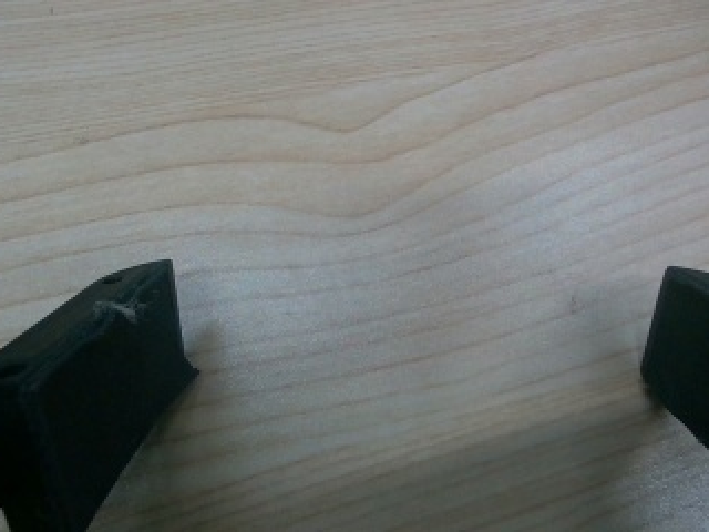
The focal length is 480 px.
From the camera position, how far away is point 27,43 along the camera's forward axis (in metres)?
0.137

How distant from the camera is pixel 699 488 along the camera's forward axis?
0.280 ft

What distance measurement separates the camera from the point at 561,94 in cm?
12.6

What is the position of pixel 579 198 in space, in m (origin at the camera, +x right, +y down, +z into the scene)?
(0.053, -0.016, 0.112)

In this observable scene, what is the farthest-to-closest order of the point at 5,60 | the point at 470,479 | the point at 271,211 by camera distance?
1. the point at 5,60
2. the point at 271,211
3. the point at 470,479

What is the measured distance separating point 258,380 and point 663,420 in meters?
0.079

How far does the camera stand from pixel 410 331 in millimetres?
99

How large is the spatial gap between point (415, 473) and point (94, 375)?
0.057 metres

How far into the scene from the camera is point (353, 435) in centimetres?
9.1

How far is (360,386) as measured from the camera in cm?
9.5

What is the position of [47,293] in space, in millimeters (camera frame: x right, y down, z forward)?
(-66, 6, 105)

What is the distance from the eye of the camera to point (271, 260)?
10.7 cm

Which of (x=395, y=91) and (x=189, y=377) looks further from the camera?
(x=395, y=91)

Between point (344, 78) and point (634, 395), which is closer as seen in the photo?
point (634, 395)

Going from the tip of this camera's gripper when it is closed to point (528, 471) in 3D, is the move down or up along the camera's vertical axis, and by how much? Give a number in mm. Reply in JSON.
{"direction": "down", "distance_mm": 30}

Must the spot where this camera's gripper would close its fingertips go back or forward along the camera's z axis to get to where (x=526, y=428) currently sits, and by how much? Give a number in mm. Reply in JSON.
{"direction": "back", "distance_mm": 23}

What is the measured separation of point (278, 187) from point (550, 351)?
0.232 ft

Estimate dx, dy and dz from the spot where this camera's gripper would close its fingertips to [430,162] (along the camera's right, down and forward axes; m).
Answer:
(0.006, -0.033, 0.004)

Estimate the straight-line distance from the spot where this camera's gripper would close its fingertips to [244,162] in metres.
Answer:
0.051

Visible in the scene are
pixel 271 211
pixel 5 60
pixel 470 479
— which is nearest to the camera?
pixel 470 479

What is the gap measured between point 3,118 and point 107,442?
103 millimetres

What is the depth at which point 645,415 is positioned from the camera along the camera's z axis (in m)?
0.091

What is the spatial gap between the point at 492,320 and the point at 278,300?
0.045m

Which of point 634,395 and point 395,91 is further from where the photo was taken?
point 395,91

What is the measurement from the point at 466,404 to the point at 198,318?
57 millimetres

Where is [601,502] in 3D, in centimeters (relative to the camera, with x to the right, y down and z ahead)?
(4.5, 4.3, 8.5)

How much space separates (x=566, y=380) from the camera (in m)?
0.094
